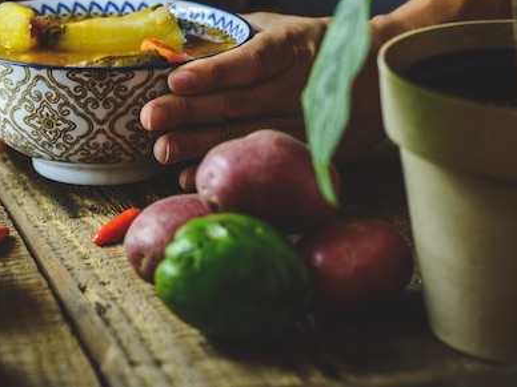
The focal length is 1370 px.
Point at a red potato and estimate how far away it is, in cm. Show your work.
Position in the image: (265, 181)
Endpoints: (200, 162), (335, 208)
Span in the image = sqrt((335 - 200)^2 + (208 - 162)^2) = 143 px
Physical span ≈ 6.2 cm
Depth = focal length * physical span / span in the image = 1370 * 6.2 / 143 = 59.4 cm
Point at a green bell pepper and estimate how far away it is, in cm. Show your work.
Position in the image: (233, 278)
Endpoints: (165, 256), (308, 305)
Span in the image = sqrt((308 - 165)^2 + (305 - 256)^2) = 151 px
Physical span ≈ 6.1 cm
Depth = focal length * physical span / span in the image = 1370 * 6.1 / 151 = 55.3 cm
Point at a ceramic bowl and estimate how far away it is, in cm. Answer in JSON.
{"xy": [79, 99], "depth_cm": 70.0}
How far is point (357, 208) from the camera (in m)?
0.712
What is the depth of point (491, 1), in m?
0.803
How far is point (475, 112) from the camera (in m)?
0.510
